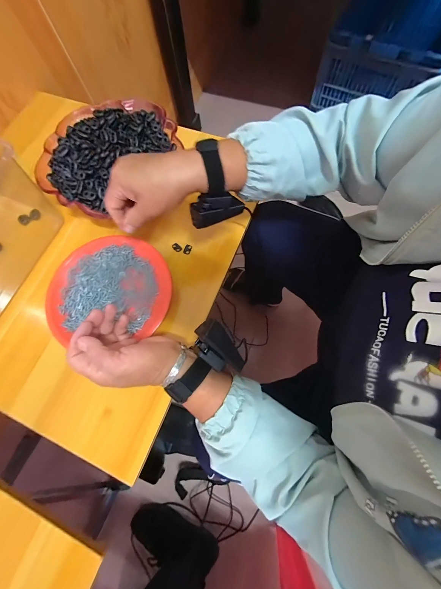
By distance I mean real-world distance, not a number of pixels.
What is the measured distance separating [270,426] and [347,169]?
316mm

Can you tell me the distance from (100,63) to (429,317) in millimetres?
965

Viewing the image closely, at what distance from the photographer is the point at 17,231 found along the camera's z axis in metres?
0.448

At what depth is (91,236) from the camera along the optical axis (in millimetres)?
437

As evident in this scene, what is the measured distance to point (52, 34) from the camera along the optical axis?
544 millimetres

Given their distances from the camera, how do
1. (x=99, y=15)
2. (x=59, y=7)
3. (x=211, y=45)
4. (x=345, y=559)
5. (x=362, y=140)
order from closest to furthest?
(x=345, y=559)
(x=362, y=140)
(x=59, y=7)
(x=99, y=15)
(x=211, y=45)

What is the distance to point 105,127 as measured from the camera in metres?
0.435

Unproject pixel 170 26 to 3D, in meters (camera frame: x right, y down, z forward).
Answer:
(-0.163, -0.878, 0.780)

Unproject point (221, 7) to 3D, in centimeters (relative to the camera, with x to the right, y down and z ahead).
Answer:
(0.5, -110.0, 91.4)

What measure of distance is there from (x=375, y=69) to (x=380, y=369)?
1.141m

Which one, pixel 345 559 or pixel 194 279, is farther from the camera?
pixel 194 279

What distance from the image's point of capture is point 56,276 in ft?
1.286

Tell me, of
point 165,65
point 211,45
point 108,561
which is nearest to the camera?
point 108,561

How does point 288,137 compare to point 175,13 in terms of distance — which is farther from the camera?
point 175,13

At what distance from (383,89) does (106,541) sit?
183.3 cm

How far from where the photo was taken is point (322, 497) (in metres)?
0.227

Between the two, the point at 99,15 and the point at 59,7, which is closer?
the point at 59,7

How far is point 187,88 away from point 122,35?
1.024 ft

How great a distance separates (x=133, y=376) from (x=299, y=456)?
0.198 metres

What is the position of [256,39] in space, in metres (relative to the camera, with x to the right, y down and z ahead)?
(0.158, -1.109, 1.038)

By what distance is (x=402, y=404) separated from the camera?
0.628 feet

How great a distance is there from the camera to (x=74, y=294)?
38.2cm

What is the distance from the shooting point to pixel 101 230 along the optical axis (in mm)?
442
